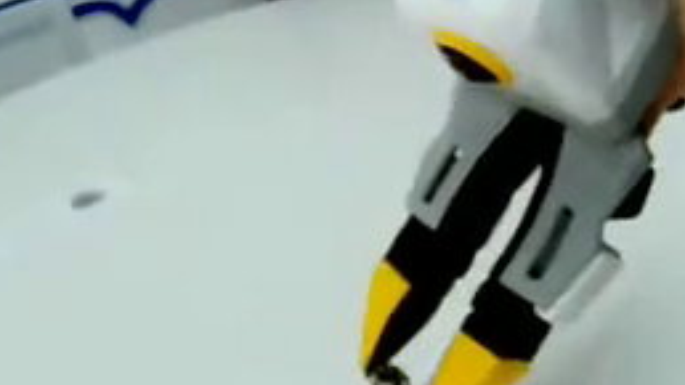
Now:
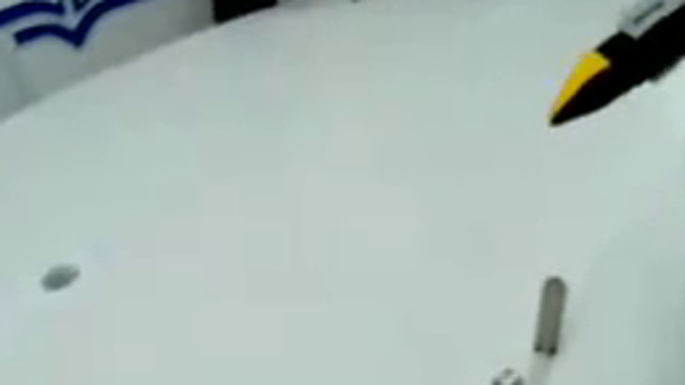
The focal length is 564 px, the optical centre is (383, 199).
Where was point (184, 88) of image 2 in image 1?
[228, 52]
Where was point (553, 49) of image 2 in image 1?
hidden
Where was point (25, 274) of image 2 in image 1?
[52, 199]
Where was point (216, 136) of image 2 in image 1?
[253, 91]
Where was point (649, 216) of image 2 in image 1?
[671, 174]
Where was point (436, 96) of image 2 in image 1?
hidden
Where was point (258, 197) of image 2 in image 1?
[287, 140]
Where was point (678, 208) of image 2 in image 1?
out of view
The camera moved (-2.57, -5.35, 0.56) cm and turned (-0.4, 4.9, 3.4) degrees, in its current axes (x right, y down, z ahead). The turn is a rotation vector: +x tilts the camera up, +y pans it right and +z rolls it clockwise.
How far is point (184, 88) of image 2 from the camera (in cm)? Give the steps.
Match in image 1: (228, 52)
Lens distortion: too large to triangulate
Estimated depth ≈ 85.0 cm
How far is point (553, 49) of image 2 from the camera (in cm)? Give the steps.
Match in image 1: hidden, so can't triangulate
Estimated depth ≈ 89.5 cm
